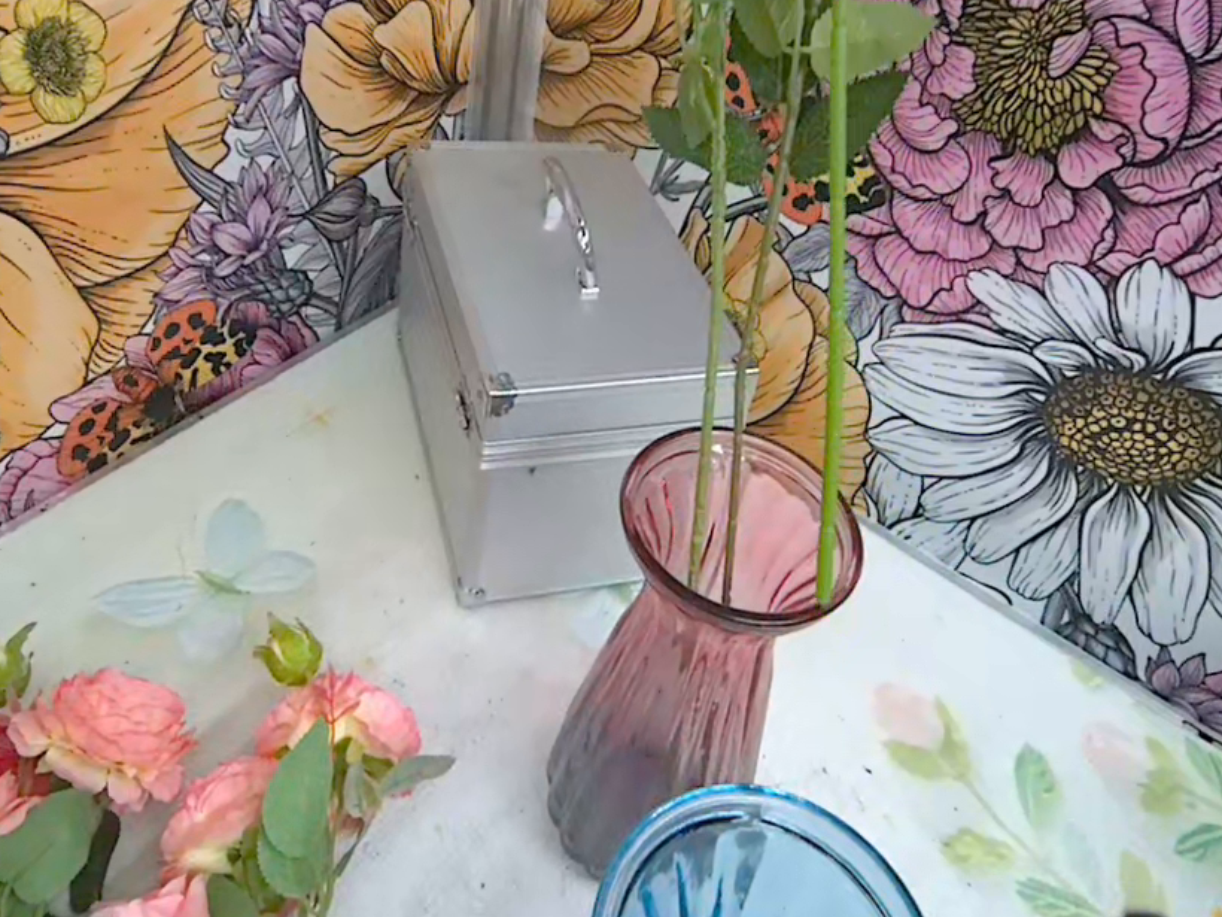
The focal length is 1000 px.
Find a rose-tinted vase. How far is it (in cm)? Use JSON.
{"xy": [666, 713], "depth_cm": 43.6}
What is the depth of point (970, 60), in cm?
60.8
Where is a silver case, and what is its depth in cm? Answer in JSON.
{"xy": [547, 372], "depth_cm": 52.8}
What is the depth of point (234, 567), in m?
0.604
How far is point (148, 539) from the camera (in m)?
0.608
